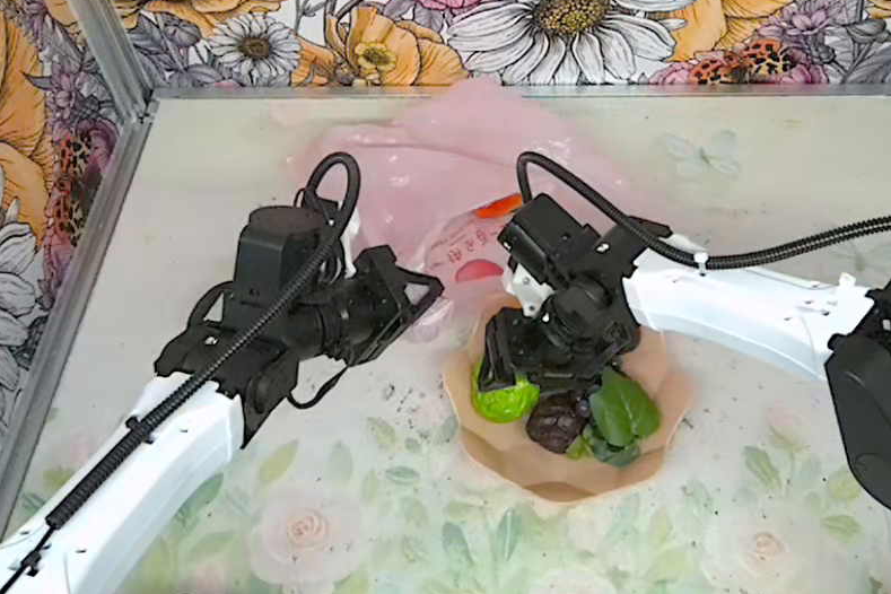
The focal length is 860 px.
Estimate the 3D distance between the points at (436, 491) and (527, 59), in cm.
62.9
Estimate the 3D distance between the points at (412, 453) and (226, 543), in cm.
19.8
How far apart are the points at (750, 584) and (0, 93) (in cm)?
94.2
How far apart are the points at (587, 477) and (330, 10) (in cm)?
70.1
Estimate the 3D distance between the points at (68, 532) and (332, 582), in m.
0.421
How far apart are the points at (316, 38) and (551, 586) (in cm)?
77.8
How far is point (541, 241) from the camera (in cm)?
74.4
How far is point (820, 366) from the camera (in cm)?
53.9
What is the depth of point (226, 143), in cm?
117.0
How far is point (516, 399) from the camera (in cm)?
86.3
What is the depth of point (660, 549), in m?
0.838
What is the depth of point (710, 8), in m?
1.176
